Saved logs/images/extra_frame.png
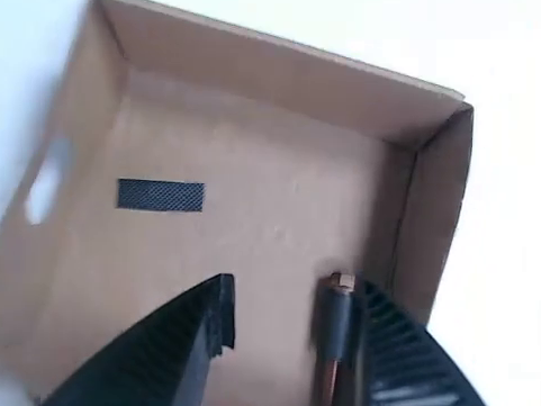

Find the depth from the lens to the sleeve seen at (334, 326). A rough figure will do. 27 cm or so.
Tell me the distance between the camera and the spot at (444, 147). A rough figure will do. Its depth is about 26 cm.
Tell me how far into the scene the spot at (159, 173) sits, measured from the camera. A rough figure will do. That's 29 cm.
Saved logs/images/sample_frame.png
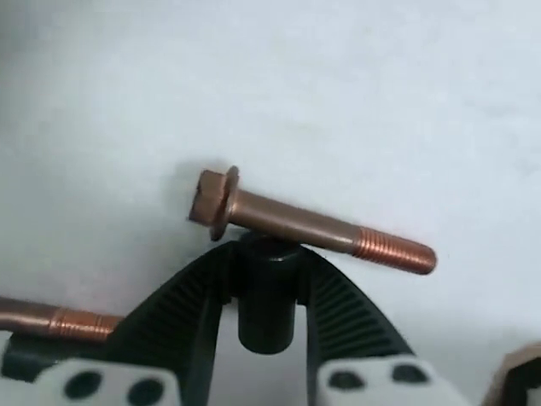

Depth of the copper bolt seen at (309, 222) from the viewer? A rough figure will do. I'd estimate 11 cm.
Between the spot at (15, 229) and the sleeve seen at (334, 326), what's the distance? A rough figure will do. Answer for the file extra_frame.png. 17 cm or so.
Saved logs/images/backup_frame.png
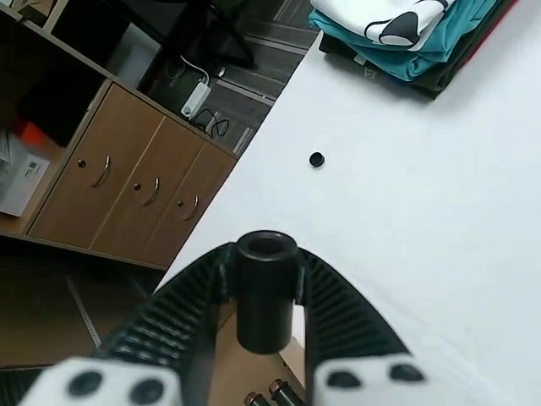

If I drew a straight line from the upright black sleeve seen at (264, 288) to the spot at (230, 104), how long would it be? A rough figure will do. Somewhere around 163 cm.
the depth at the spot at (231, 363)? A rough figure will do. I'd estimate 41 cm.
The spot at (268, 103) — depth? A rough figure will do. It's about 152 cm away.
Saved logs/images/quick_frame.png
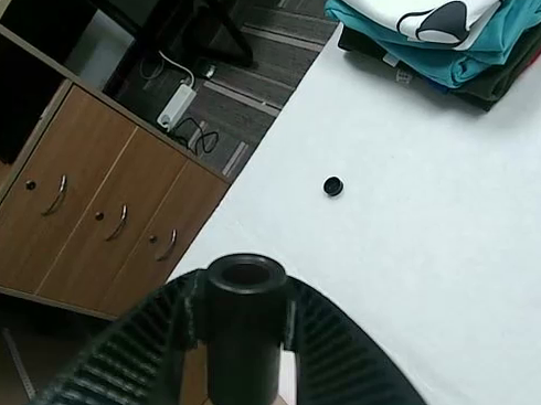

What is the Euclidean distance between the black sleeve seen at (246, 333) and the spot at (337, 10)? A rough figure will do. Approximately 37 cm.
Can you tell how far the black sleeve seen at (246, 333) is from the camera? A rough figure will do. It's about 13 cm away.
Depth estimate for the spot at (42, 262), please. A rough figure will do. Somewhere near 127 cm.
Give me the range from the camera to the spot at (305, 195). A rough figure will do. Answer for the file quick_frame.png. Somewhere near 44 cm.
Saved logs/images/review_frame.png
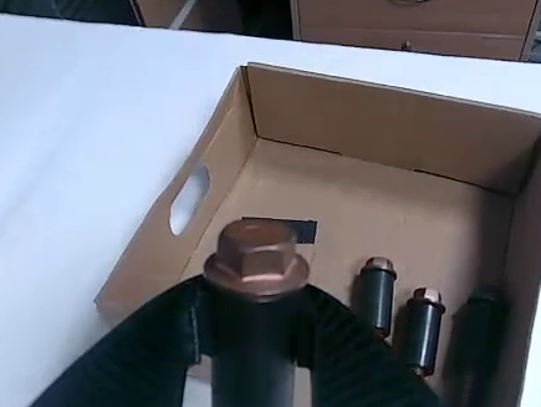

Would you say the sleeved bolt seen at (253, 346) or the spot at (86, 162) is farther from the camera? The spot at (86, 162) is the farther one.
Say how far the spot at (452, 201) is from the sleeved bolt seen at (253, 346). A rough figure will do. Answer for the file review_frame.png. Straight line: 26 cm.
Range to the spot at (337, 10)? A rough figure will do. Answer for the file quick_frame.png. 43 cm from the camera.
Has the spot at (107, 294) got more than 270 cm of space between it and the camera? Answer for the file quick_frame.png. no
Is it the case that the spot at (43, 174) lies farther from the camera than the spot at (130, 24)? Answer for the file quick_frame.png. no
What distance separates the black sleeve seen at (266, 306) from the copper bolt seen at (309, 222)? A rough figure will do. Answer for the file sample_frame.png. About 3 cm.
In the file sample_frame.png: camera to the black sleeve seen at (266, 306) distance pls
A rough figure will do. 12 cm, roughly.
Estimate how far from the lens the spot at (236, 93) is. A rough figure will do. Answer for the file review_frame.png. Maybe 38 cm.
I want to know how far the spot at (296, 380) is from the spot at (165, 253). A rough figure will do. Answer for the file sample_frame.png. My estimate is 7 cm.
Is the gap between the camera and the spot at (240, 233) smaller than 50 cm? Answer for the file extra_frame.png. yes
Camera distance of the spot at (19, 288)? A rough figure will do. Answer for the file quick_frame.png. Somewhere near 125 cm.
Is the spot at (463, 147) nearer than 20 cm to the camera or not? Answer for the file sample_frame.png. yes
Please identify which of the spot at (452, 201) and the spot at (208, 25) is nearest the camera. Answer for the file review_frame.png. Looks like the spot at (452, 201).
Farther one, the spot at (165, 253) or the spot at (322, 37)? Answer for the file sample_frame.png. The spot at (165, 253) sits farther back.
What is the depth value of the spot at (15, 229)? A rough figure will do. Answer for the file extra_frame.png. Close to 25 cm.
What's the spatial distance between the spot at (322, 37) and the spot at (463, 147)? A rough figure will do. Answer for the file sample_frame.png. The distance is about 5 cm.
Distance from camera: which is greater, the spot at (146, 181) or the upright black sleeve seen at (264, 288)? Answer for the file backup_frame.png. The spot at (146, 181) is more distant.
